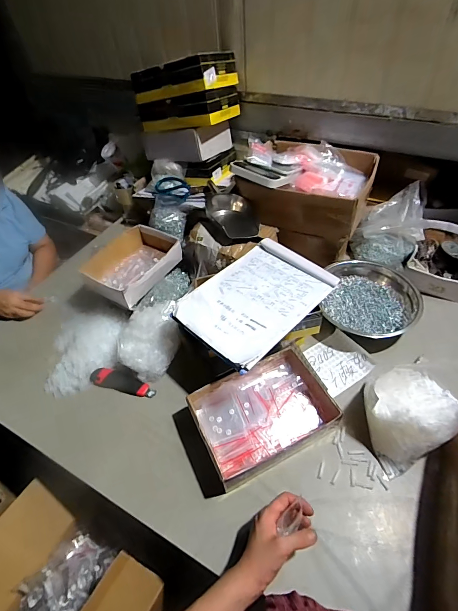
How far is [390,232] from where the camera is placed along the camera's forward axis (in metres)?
0.897

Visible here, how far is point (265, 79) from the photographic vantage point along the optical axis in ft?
2.972

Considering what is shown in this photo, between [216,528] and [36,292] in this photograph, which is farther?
[36,292]

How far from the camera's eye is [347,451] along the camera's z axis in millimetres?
622

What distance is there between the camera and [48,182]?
1.354 meters

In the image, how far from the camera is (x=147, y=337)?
740mm

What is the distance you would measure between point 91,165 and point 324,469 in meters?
1.371

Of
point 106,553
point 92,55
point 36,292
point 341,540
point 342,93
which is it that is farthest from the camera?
point 92,55

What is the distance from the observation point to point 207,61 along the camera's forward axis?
81.1 centimetres

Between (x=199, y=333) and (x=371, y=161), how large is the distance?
66.3 cm

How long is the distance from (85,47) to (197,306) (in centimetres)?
108.0

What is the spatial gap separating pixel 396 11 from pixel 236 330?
74.8 cm

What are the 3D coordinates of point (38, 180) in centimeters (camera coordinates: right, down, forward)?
(-81.7, -53.7, 140.1)

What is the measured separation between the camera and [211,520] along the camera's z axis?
1.830 feet

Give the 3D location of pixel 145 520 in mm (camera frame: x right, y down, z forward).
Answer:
(-144, 371, 564)

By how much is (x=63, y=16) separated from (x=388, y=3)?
1.022 m

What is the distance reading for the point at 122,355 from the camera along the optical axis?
0.743 metres

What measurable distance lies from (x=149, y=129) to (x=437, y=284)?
0.903 metres

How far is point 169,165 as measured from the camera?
101.2 cm

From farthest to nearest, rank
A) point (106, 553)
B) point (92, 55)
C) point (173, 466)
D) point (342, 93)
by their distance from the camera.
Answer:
point (92, 55) → point (342, 93) → point (106, 553) → point (173, 466)

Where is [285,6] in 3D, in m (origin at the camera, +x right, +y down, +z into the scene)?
(0.135, -0.711, 0.776)

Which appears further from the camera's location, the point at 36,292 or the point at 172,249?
the point at 36,292

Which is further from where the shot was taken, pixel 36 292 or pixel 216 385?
pixel 36 292
